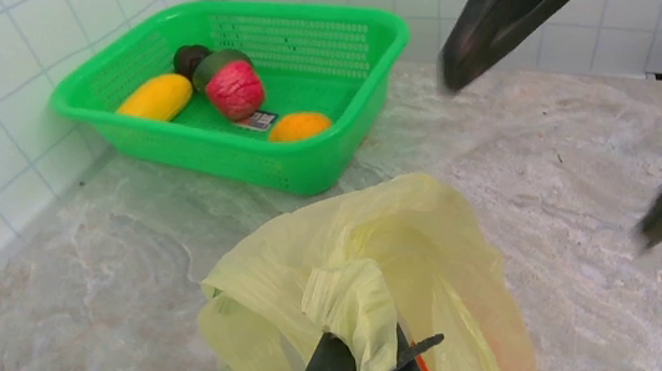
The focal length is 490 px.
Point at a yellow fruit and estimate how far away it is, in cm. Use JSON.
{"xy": [158, 101], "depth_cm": 60.7}
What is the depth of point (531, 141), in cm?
52.5
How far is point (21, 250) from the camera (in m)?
0.511
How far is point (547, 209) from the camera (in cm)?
45.3
